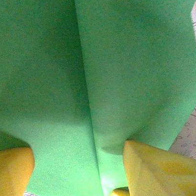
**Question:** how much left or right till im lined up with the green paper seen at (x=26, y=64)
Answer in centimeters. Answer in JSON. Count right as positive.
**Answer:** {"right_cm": -1.9}

